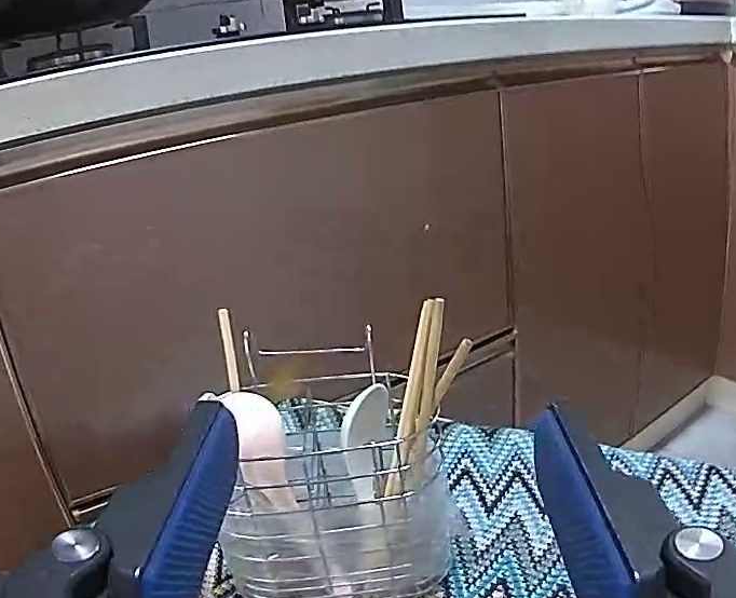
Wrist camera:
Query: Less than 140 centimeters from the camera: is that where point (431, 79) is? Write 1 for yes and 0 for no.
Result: 1
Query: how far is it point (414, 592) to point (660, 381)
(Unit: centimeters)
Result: ~88.0 centimeters
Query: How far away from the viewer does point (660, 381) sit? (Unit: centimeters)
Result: ~111.6 centimeters
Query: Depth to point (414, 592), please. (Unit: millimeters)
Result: ~391 millimeters
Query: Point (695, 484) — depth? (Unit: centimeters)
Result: ~45.1 centimeters
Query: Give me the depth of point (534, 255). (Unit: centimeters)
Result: ~82.5 centimeters
